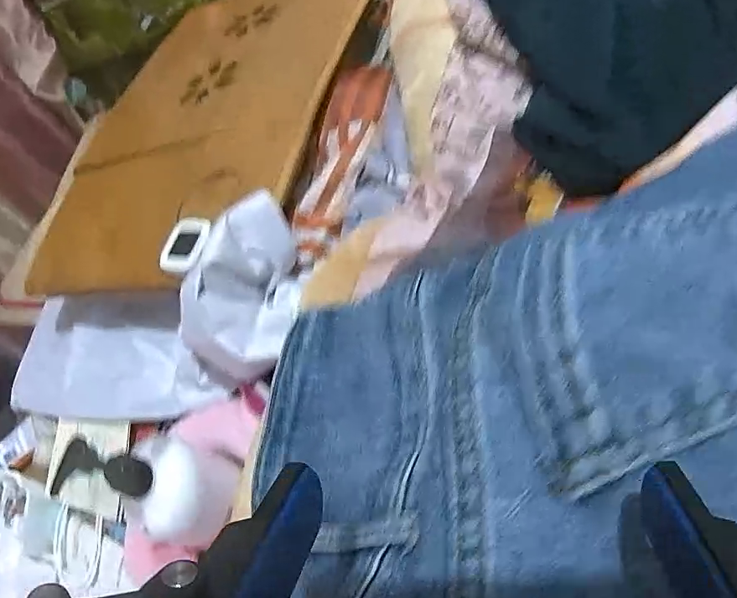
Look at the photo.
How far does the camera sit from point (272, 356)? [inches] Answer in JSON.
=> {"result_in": 14}
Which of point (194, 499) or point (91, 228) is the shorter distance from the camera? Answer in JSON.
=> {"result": "point (194, 499)"}
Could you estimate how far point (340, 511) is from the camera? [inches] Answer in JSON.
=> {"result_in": 7}
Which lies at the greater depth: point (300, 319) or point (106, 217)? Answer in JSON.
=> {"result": "point (106, 217)"}
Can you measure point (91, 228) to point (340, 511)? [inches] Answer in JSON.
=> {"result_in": 18}
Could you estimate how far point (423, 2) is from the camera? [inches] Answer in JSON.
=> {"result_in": 19}
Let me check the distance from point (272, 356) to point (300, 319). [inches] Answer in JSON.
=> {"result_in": 4}
